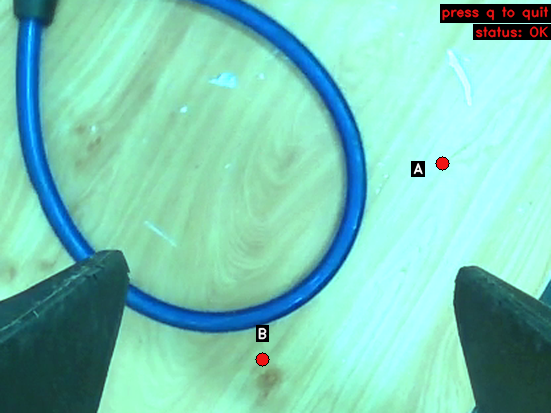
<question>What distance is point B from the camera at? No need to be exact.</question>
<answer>Approximately 331 mm.</answer>
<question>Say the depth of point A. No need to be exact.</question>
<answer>Approximately 332 mm.</answer>
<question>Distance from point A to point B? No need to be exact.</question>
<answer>Approximately 155 mm.</answer>
